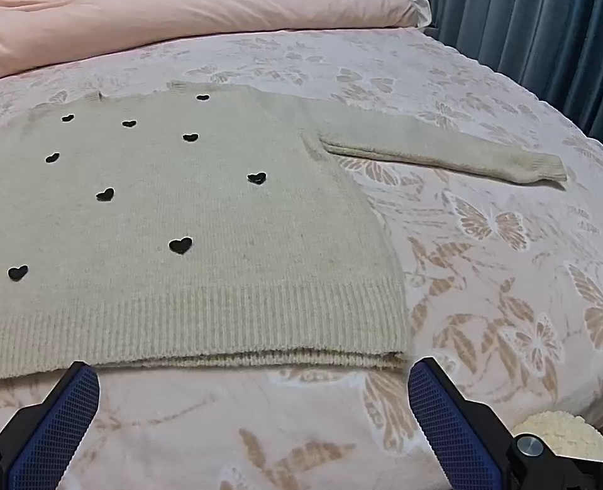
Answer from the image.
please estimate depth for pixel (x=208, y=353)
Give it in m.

The camera is 0.250 m from pixel (x=208, y=353).

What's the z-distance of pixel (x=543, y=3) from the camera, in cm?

I'd estimate 116.4 cm.

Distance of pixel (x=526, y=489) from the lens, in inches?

Somewhere near 2.2 in.

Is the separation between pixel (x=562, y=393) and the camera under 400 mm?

yes

